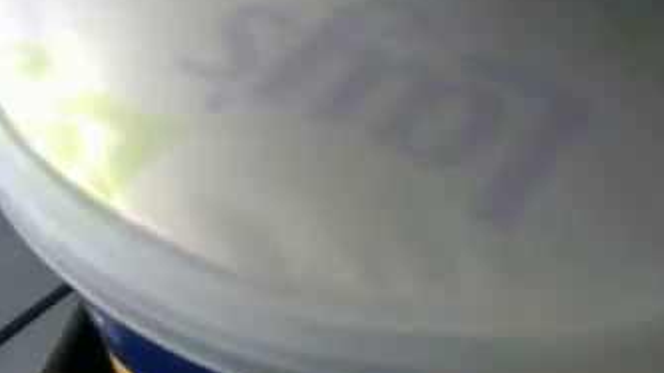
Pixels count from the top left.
pixel <20, 304> distance to camera (millimeters) = 249
depth of pixel <54, 328> (millimeters) = 243
pixel <18, 258> distance from lens (millimeters) = 261
